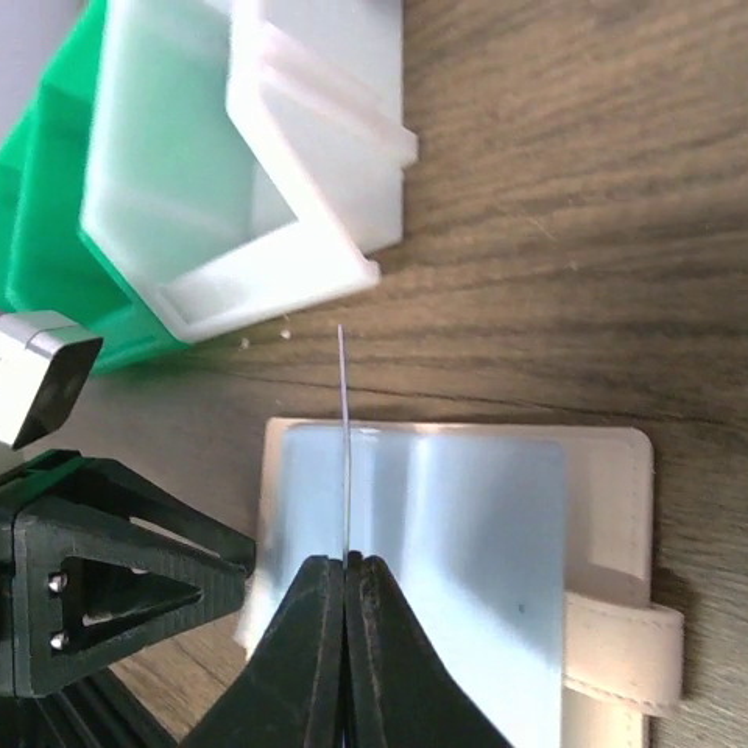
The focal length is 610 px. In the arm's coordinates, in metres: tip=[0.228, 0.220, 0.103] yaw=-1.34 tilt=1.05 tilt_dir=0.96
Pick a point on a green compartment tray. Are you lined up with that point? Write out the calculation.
Green compartment tray: at (38, 264)
Spot straight below the gripper: (591, 576)
Offset right in the picture ≈ -0.277 m
Offset up in the picture ≈ 0.161 m
Picture right, in the arm's axes = (cos(yaw), sin(yaw)) = (cos(-1.34), sin(-1.34)) = (0.229, -0.973)
Picture up, in the arm's axes = (-sin(yaw), cos(yaw)) = (0.973, 0.229)
Move = offset right · picture right + offset up · picture up = -0.277 · (0.229, -0.973) + 0.161 · (0.973, 0.229) = (0.093, 0.306) m
Target = tip + move = (0.228, 0.220) + (0.093, 0.306) = (0.321, 0.526) m
Length of the move = √(0.093² + 0.306²) = 0.320 m
Lined up (within 0.02 m)? 0.320 ≥ 0.02, so no
